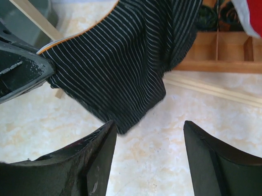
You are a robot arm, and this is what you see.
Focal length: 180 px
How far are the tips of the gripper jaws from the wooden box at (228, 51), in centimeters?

approx 41.0 cm

